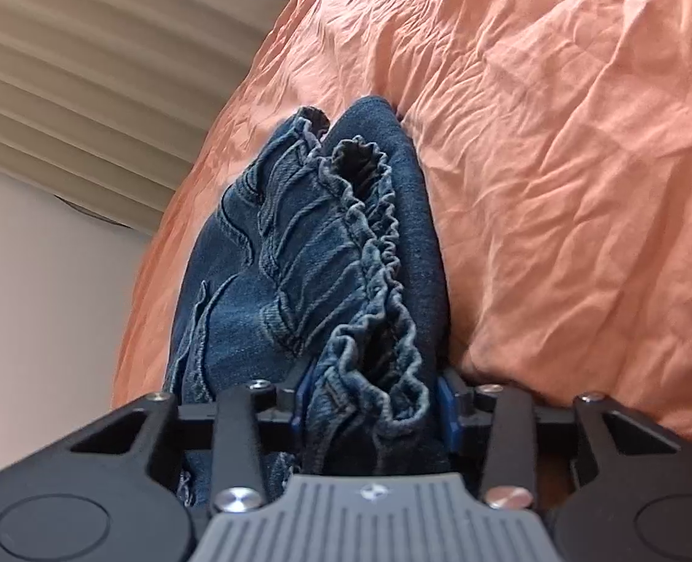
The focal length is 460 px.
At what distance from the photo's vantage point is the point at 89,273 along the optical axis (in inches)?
60.08

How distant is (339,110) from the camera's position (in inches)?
11.73

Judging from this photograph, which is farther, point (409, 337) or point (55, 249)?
point (55, 249)

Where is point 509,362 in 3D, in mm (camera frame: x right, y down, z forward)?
(43, 22, 116)

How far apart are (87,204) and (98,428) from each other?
1880 mm

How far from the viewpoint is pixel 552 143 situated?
12.6 centimetres

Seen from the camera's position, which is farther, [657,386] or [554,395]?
[554,395]

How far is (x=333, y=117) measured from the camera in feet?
0.99

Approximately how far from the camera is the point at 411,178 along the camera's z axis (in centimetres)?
15.9

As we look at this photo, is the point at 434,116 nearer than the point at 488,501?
No

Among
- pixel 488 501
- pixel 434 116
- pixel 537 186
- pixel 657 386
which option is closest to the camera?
pixel 488 501

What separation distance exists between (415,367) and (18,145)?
1.95m

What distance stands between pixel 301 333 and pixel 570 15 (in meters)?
0.15

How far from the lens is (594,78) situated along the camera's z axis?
0.385 feet

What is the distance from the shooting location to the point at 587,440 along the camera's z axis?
0.222ft

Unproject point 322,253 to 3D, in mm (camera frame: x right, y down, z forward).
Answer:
(-8, -9, 147)

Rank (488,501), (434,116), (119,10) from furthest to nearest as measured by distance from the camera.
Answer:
(119,10) → (434,116) → (488,501)

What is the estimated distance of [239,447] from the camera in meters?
0.07

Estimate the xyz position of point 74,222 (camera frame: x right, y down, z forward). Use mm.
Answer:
(-1108, -220, 1617)

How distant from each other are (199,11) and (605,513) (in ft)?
4.92

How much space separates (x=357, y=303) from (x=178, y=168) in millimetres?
1648

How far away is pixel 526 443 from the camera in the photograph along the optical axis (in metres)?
0.07

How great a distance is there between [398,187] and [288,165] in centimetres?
4.6
